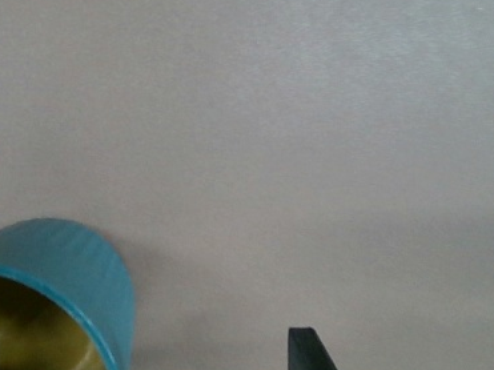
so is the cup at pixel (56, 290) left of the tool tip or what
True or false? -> true
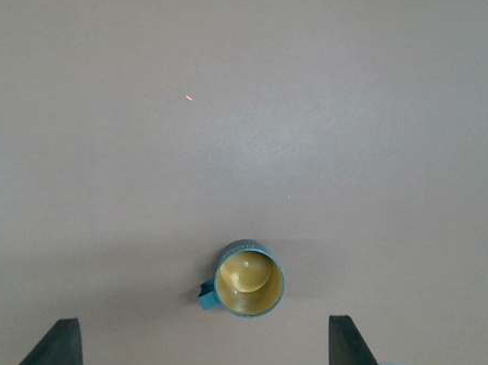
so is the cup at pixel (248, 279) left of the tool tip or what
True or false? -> false
